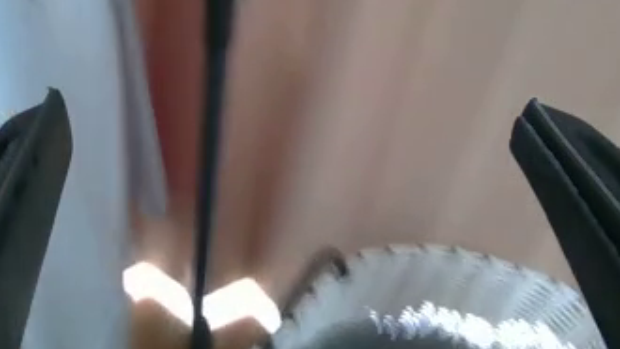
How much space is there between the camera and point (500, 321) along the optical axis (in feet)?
2.668

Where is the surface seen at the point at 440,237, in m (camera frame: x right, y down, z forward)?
(0.213, 0.104, 1.046)

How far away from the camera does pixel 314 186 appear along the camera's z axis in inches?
36.97

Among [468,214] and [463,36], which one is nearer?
[463,36]

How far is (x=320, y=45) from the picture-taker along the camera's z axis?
756mm

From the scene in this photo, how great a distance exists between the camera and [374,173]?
928 millimetres

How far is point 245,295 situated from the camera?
1.124 m

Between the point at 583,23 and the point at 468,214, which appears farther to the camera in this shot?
the point at 468,214

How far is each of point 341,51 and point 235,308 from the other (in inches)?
22.23

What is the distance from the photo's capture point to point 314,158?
2.938ft

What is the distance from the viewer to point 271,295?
1138mm

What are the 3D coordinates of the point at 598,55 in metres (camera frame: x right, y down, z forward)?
(0.363, -0.152, 0.807)

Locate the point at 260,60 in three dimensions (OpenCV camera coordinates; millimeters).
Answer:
(-63, -142, 762)

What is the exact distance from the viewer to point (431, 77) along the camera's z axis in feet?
2.656

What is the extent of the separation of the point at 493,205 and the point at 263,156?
381mm

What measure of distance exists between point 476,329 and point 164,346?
0.540m

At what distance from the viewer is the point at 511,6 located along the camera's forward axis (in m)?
0.743

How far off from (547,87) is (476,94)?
9.3cm

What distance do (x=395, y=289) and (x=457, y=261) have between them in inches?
3.31

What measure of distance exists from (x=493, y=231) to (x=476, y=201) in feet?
0.283
